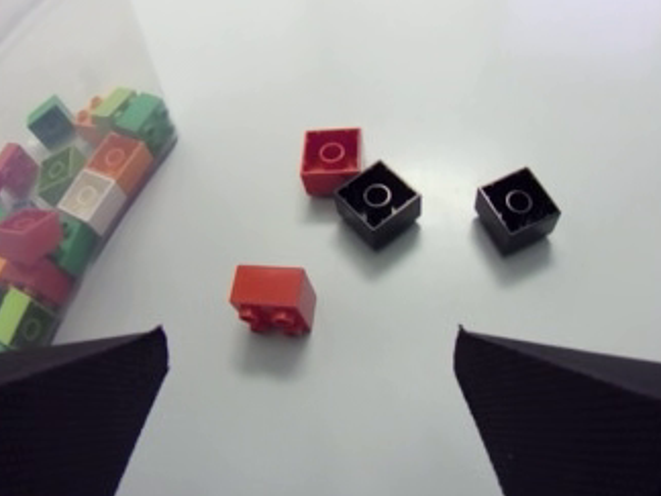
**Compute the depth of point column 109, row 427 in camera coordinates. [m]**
0.075

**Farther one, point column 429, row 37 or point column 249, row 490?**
point column 429, row 37

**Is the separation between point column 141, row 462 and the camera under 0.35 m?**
Yes.

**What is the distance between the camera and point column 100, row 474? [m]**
0.070

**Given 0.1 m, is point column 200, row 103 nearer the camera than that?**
No.

